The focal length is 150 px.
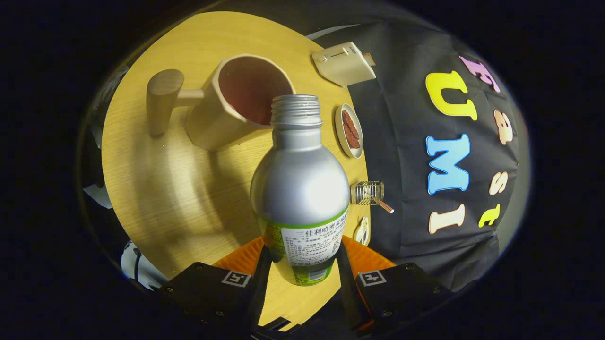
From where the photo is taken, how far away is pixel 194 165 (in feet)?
0.51

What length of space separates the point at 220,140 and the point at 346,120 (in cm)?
45.4

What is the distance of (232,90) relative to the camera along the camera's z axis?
156 mm

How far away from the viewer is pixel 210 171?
0.17 metres

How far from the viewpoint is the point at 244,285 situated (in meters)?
0.06

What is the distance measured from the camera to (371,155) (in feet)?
2.49

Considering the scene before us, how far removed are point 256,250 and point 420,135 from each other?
2.733 feet

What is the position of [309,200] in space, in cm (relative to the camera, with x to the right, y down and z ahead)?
(0.2, 1.4, 7.5)

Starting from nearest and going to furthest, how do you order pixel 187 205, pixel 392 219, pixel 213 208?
pixel 187 205 → pixel 213 208 → pixel 392 219

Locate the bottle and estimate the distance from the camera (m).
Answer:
(300,189), 0.074 m

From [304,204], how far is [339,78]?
0.56 meters

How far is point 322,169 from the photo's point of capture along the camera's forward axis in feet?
0.26

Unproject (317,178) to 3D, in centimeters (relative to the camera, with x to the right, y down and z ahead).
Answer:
(0.6, 0.1, 7.7)

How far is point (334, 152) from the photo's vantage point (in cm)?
43.9

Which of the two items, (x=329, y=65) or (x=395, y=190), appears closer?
(x=329, y=65)

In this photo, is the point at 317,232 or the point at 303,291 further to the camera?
the point at 303,291

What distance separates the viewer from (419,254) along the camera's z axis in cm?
63.8

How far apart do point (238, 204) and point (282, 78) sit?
0.19 meters
